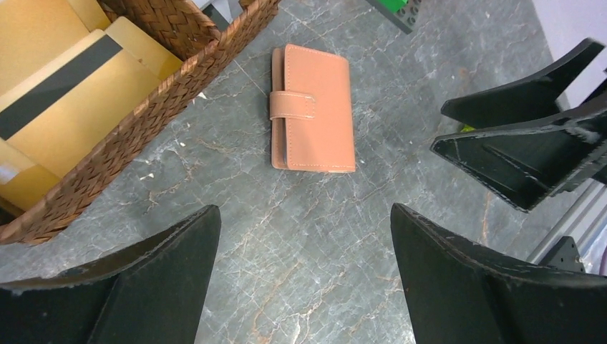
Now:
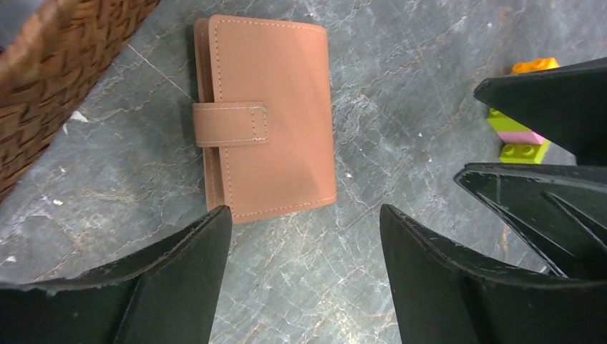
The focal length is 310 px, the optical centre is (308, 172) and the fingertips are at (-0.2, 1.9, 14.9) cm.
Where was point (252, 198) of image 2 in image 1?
[303, 154]
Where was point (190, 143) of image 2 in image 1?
[262, 121]
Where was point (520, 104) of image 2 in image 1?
[472, 113]
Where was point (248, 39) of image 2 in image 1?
[305, 58]
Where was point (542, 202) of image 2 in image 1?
[484, 153]
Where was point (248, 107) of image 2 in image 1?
[304, 97]
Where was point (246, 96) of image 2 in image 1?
[303, 90]
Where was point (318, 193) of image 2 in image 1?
[344, 161]
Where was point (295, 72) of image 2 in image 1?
[331, 81]
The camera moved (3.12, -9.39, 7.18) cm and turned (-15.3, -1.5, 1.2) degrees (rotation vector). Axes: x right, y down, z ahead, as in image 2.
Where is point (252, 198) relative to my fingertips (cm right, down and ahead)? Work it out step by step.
Match in image 1: (303, 154)
Lens distortion: small
Corrected for the turn = (303, 154) rotated by (15.3, 1.5, -1.2) degrees = (310, 68)
Shift in y = 68 - 198 = -130 px
Pixels from centre = 68 - 172 = -104 px
Depth = (focal length · move down - pixels from centre · move ahead) / shift = (310 · (-9.39) - (-104) · 7.18) / (-130) = (-2910.9 - (-746.72)) / (-130) = -2164.18 / (-130) = 16.6 cm
Right of the camera = (x - centre x) · depth / focal length = (252 - 308) · 16.6 / 310 = -3.0 cm
Down from the camera = (y - centre y) · depth / focal length = (198 - 172) · 16.6 / 310 = 1.4 cm
From the fingertips = (right, down, depth) - fingertips = (-3.0, 1.4, 16.6) - (-0.2, 1.9, 14.9) = (-2.8, -0.5, 1.7) cm
Would the fingertips close on that exact spot? maybe
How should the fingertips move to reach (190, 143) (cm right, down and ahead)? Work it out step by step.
Match in image 1: (262, 121)
Lens distortion: small
Corrected for the turn = (262, 121) rotated by (15.3, 1.5, -1.2) degrees = (265, 31)
Shift in y = 31 - 143 = -112 px
Pixels from centre = 31 - 172 = -141 px
Depth = (focal length · move down - pixels from centre · move ahead) / shift = (310 · (-9.39) - (-141) · 7.18) / (-112) = (-2910.9 - (-1012.38)) / (-112) = -1898.52 / (-112) = 17.0 cm
Right of the camera = (x - centre x) · depth / focal length = (190 - 308) · 17.0 / 310 = -6.5 cm
Down from the camera = (y - centre y) · depth / focal length = (143 - 172) · 17.0 / 310 = -1.6 cm
From the fingertips = (right, down, depth) - fingertips = (-6.5, -1.6, 17.0) - (-0.2, 1.9, 14.9) = (-6.3, -3.5, 2.1) cm
Would the fingertips close on that exact spot? no
